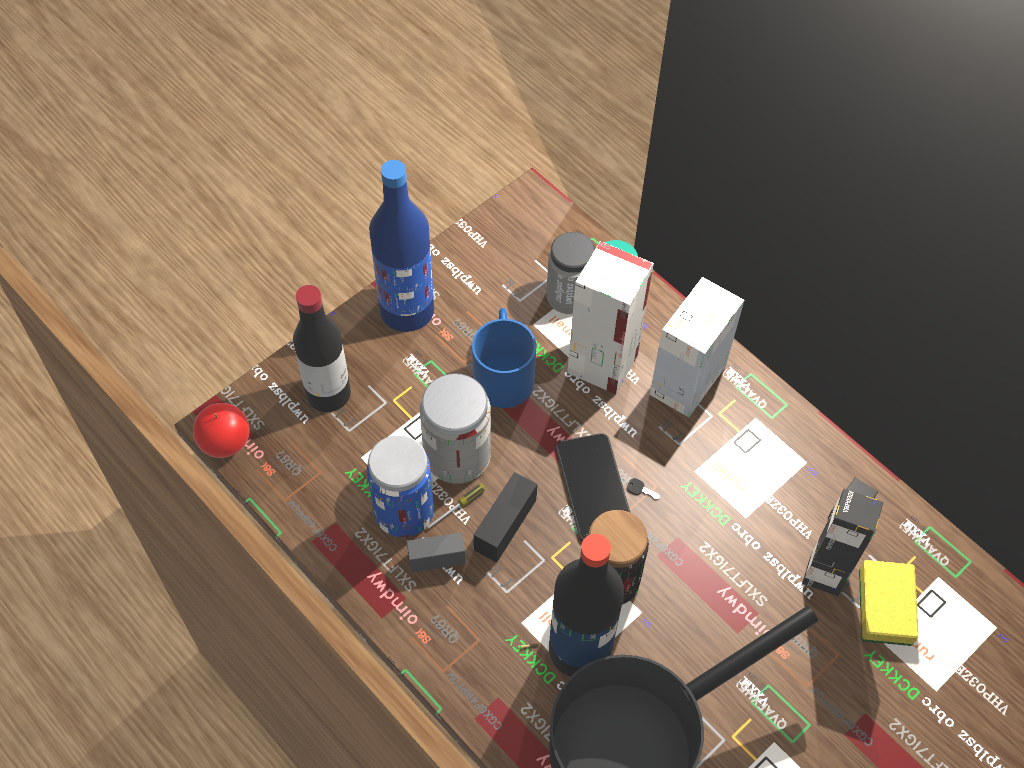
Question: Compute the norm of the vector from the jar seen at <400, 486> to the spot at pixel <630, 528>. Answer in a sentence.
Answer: My estimate is 0.27m.

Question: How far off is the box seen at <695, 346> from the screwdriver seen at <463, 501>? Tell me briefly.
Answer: Straight line: 0.35m.

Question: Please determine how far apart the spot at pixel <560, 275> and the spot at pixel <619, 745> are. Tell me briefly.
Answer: Around 0.61m, point to point.

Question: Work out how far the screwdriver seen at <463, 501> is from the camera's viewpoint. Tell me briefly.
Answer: Estimated at 1.74m.

